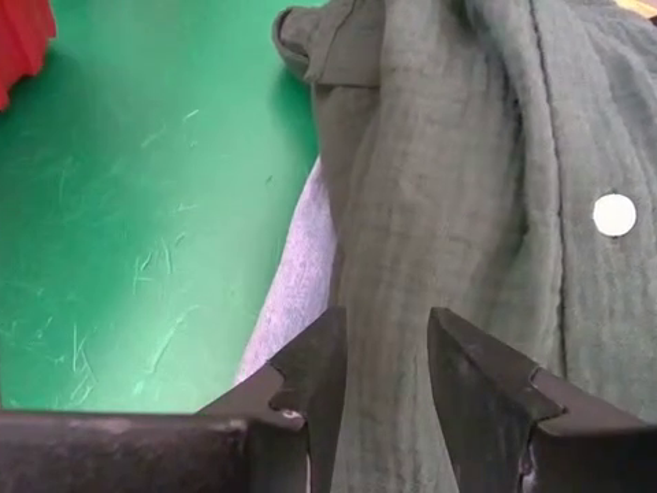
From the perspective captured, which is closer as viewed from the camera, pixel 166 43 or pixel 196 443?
pixel 196 443

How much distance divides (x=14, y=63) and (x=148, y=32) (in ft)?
0.308

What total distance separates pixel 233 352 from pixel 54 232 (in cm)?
11.0

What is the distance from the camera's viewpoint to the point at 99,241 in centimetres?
22.4

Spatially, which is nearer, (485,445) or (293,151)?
(485,445)

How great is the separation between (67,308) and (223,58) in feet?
0.647

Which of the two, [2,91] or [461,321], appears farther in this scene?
[2,91]

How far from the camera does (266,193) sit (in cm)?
25.6

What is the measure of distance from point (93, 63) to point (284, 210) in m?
0.163

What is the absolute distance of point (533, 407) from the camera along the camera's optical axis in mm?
60

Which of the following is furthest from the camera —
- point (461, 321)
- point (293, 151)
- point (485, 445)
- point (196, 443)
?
point (293, 151)

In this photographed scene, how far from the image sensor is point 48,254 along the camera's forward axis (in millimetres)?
217

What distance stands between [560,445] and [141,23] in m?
0.357

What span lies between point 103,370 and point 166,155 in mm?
125

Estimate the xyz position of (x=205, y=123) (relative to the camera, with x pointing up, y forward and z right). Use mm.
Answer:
(76, 276, -76)

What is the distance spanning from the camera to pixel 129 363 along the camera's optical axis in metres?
0.196

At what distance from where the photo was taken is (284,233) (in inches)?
9.60

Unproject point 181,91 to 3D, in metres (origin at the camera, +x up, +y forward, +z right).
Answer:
(0.100, 0.286, -0.095)

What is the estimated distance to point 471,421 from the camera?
76mm

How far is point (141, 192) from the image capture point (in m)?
0.242

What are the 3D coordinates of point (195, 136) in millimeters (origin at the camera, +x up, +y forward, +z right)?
(67, 269, -81)

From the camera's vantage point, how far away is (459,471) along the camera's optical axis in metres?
0.083

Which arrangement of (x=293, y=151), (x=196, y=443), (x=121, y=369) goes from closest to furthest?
(x=196, y=443) → (x=121, y=369) → (x=293, y=151)
